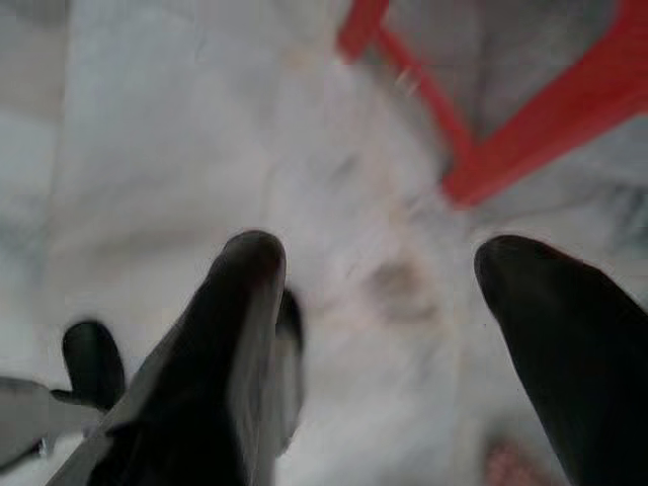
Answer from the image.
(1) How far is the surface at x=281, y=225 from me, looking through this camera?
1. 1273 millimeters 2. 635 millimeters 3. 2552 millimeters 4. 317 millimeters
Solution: 2
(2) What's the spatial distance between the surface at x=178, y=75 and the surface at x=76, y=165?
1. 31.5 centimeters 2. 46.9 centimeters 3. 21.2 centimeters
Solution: 3
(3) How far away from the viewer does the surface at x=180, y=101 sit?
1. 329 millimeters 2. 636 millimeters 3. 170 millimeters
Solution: 2
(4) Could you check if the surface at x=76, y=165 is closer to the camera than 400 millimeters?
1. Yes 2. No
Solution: 2
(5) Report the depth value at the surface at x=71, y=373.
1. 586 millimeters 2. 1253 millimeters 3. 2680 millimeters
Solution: 1
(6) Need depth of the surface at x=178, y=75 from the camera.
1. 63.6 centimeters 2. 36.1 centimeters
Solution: 1
